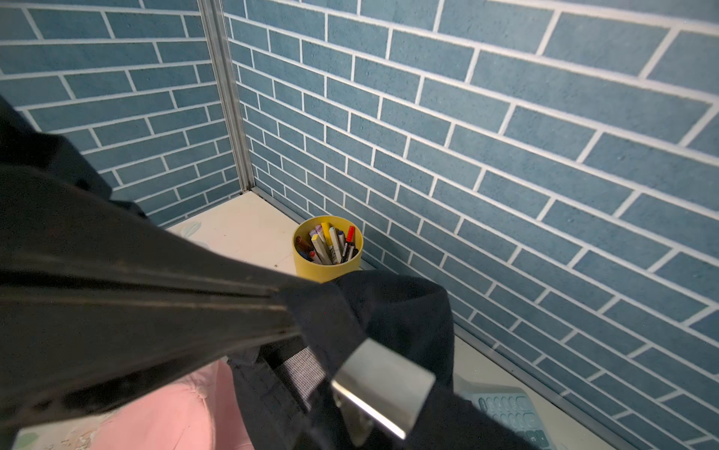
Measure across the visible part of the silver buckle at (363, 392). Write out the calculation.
Physical span ~ 2.1 cm
Edges: (334, 376), (415, 421)
Apparent span = sqrt((415 - 334)**2 + (421 - 376)**2) = 93 px
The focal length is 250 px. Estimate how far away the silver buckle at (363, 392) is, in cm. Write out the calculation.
Depth = focal length * physical span / apparent span = 250 * 2.1 / 93 = 5.6 cm
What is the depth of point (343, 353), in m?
0.066
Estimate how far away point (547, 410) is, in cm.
42.3
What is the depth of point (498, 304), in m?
0.450
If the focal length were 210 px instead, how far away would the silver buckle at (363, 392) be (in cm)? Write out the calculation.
Depth = focal length * physical span / apparent span = 210 * 2.1 / 93 = 4.7 cm
